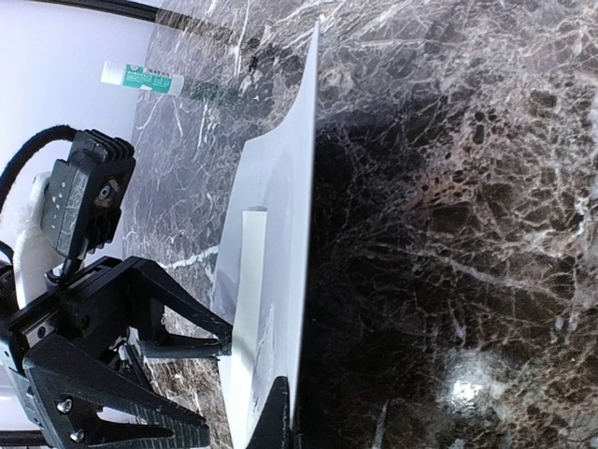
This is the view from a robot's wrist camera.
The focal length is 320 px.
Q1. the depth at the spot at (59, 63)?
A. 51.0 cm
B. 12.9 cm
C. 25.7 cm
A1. A

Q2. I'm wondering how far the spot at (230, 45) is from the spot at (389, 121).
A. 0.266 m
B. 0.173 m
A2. B

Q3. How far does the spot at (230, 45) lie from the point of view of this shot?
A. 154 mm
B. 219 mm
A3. B

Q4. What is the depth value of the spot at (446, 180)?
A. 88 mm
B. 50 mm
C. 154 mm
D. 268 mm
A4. A

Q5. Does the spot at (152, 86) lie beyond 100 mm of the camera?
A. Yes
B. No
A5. A

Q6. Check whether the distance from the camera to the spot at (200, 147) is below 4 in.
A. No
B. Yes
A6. A

